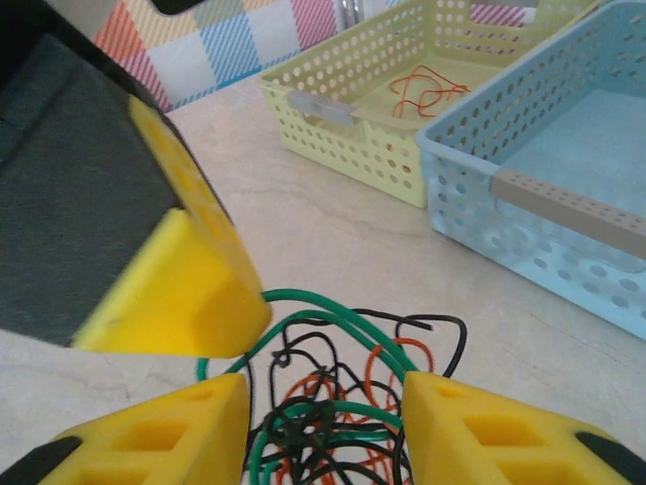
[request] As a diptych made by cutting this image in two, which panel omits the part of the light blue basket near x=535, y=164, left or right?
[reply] Left.
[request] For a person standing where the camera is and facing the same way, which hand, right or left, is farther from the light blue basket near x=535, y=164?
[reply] Left.
